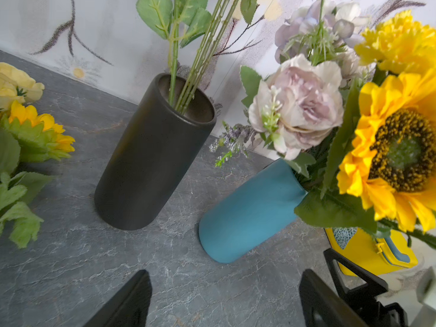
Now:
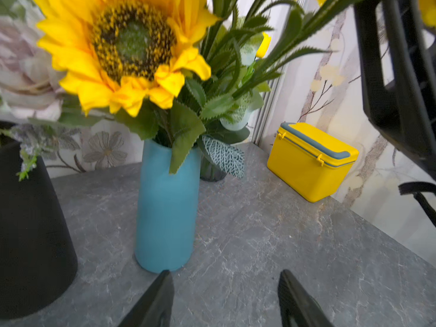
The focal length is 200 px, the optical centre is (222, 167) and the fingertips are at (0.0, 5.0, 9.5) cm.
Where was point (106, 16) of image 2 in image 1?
[400, 123]
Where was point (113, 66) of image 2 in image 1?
[376, 163]
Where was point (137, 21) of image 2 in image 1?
[420, 141]
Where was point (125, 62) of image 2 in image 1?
[389, 167]
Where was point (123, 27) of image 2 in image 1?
[406, 138]
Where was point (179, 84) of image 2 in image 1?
[429, 225]
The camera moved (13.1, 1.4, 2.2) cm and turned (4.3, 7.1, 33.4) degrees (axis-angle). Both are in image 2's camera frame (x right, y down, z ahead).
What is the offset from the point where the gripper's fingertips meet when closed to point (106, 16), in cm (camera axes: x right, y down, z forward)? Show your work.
Same point in image 1: (400, 123)
Lens distortion: small
Without the rotation = (400, 123) rotated by (-4.3, -7.1, -33.4) degrees = (315, 67)
Parallax in x = 315 - 106 = 209 px
Pixels from centre = 315 - 222 = 93 px
Depth = (focal length × move right - pixels from centre × move ahead) / parallax = (200 × 13.1 - 93 × 2.2) / 209 = (2620 - 204.6) / 209 = 2415.4 / 209 = 11.6 cm
Right of the camera ≈ -6.8 cm
Down from the camera ≈ -8.2 cm
From the fingertips = (right, down, depth) - fingertips = (-6.8, -8.2, 11.6) - (0.0, 5.0, 9.5) = (-6.8, -13.2, 2.1) cm
Between the fingers? no
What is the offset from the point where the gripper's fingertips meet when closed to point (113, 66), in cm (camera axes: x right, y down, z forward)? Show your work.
Same point in image 1: (376, 163)
Lens distortion: small
Without the rotation = (376, 163) rotated by (-4.3, -7.1, -33.4) degrees = (319, 107)
Parallax in x = 319 - 113 = 206 px
Pixels from centre = 319 - 222 = 97 px
Depth = (focal length × move right - pixels from centre × move ahead) / parallax = (200 × 13.1 - 97 × 2.2) / 206 = (2620 - 213.4) / 206 = 2406.6 / 206 = 11.7 cm
Right of the camera ≈ -6.5 cm
Down from the camera ≈ -5.5 cm
From the fingertips = (right, down, depth) - fingertips = (-6.5, -5.5, 11.7) - (0.0, 5.0, 9.5) = (-6.5, -10.5, 2.2) cm
Between the fingers? no
